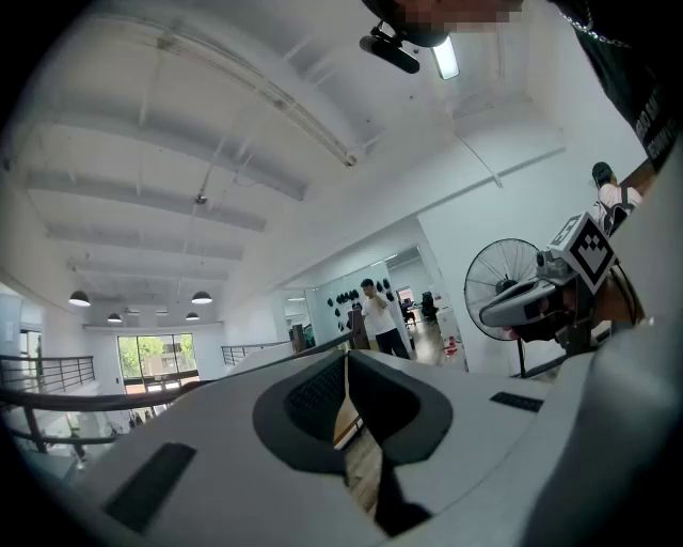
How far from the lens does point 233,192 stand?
2.451m

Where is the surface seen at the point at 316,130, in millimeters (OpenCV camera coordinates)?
(-320, -1729, 1573)

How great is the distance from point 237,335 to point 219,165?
17.217ft

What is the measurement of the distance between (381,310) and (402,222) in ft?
4.328

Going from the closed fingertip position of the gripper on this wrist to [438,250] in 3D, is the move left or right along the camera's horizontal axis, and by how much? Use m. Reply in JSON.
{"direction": "right", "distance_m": 1.028}

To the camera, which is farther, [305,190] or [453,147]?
[305,190]

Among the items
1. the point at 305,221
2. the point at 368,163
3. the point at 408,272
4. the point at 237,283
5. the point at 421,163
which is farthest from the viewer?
the point at 408,272

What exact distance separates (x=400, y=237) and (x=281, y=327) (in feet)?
12.107

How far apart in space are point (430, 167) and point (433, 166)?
0.042 m

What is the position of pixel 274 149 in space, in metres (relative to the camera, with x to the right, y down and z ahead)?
(-0.999, -1.828, 1.929)

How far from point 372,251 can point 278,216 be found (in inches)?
96.61

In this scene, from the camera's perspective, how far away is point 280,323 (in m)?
3.793

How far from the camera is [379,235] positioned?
2131 millimetres

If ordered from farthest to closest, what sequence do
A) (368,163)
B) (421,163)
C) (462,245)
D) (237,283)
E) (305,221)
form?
(237,283), (305,221), (368,163), (421,163), (462,245)

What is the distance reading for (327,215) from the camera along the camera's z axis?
252.4 cm

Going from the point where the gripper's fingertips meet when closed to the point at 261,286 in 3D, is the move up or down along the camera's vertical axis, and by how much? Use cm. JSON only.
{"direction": "down", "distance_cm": 27.2}

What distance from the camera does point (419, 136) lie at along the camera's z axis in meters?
1.694

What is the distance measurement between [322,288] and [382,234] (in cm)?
331.0

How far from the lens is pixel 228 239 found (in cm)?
366.2

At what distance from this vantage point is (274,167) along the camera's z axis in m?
2.229

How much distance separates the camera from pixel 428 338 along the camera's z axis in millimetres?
3921

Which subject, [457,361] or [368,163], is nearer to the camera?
[457,361]

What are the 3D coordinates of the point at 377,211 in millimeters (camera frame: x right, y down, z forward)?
(454, -820, 2025)

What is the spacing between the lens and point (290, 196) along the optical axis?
2686mm

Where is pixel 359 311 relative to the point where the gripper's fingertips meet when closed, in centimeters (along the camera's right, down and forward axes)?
(22.3, 49.0, 213.3)

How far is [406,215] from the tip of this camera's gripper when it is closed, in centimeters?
199.0

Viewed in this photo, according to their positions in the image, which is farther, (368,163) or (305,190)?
(305,190)
